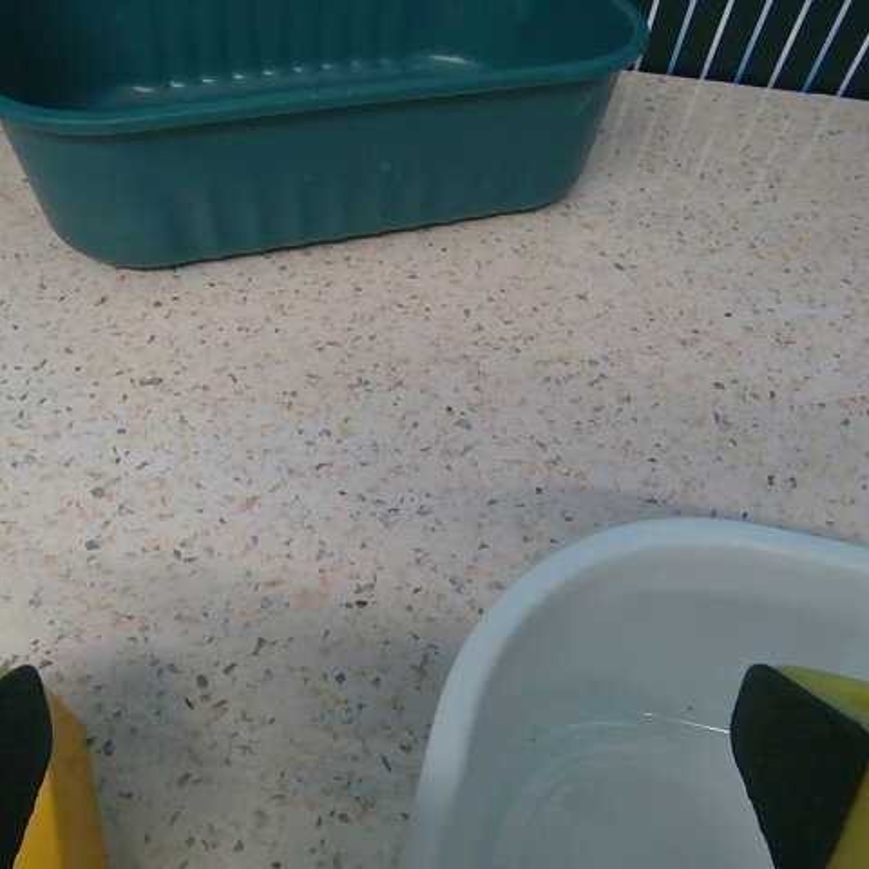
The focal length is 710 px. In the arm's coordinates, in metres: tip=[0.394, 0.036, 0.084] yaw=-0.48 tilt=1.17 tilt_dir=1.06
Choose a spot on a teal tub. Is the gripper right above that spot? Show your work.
Teal tub: pixel (305, 127)
Where the gripper would land: (369, 834)
Gap right in the picture ≈ -0.024 m
Gap up in the picture ≈ 0.188 m
Picture right, in the arm's axes = (cos(yaw), sin(yaw)) = (cos(-0.48), sin(-0.48)) = (0.887, -0.462)
Picture up, in the arm's axes = (-sin(yaw), cos(yaw)) = (0.462, 0.887)
Move = gap right * picture right + gap up * picture up = -0.024 * (0.887, -0.462) + 0.188 * (0.462, 0.887) = (0.066, 0.178) m
New position = tip + move = (0.394, 0.036) + (0.066, 0.178) = (0.460, 0.214) m
Distance to move = sqrt(0.066^2 + 0.178^2) = 0.190 m
Lined up (within 0.02 m)? 0.190 >= 0.02, so no
